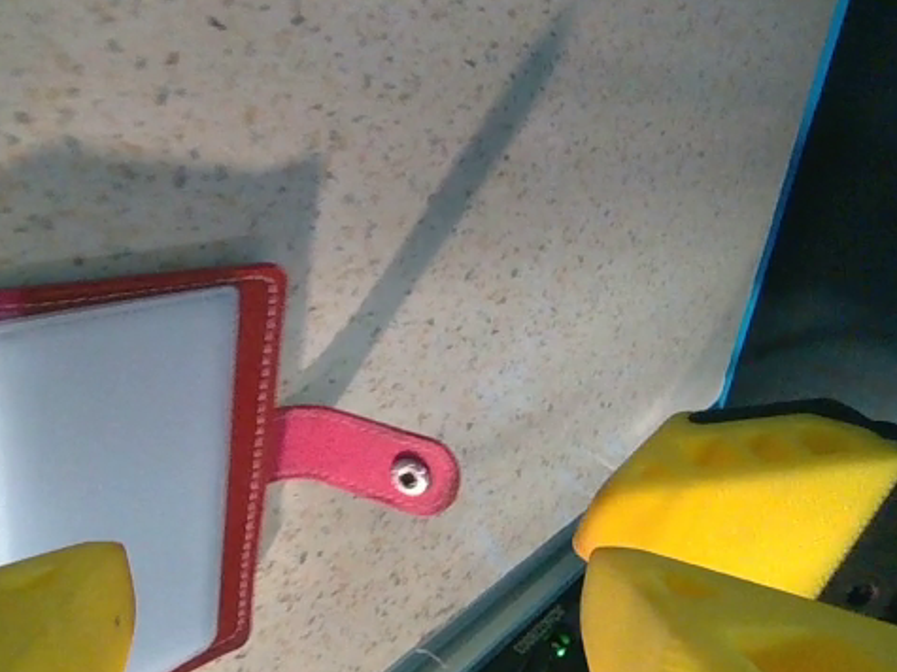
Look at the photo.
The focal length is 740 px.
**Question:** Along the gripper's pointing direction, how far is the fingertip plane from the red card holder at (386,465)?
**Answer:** approximately 7.3 cm

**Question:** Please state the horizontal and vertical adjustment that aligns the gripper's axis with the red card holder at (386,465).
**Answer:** 0.7 cm right / 3.9 cm down

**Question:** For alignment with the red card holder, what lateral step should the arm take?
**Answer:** 0.7 cm right

